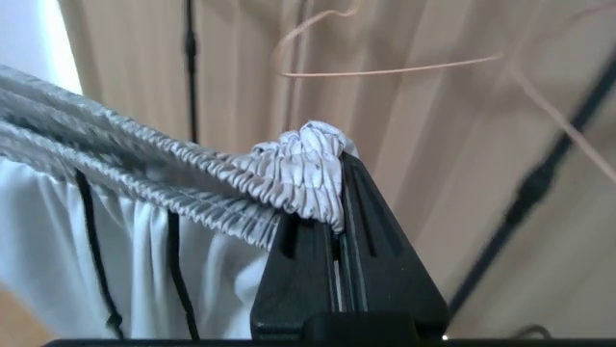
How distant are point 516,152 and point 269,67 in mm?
620

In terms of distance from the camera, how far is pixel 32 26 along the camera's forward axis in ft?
4.039

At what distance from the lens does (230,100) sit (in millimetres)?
951

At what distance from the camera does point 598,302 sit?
749 millimetres

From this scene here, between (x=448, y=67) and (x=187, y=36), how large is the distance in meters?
0.679

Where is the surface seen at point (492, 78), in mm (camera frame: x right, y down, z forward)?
(366, -188, 611)

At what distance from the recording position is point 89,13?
102.7 centimetres

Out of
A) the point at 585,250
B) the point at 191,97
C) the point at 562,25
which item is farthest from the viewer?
the point at 191,97

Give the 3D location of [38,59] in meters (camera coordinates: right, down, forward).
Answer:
(-1.152, -0.492, 1.319)

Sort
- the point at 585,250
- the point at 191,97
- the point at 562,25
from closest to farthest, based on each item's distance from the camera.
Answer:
the point at 562,25 → the point at 585,250 → the point at 191,97

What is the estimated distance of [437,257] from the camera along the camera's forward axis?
88.9 cm

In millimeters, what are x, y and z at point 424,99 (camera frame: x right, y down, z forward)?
(262, -165, 691)

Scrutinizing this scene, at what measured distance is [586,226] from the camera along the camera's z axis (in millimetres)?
678

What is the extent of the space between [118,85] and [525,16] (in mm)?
1246

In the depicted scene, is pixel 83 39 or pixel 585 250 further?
pixel 83 39

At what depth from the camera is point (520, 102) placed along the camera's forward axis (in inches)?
23.98

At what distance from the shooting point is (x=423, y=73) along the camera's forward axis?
666 millimetres

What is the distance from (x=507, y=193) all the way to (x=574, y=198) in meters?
0.123

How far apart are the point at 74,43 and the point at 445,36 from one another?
1.277m

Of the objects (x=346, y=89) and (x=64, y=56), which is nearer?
(x=346, y=89)

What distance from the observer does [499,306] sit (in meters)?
0.869

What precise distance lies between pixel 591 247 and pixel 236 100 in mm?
968

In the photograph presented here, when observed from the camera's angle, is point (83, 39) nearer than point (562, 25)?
No
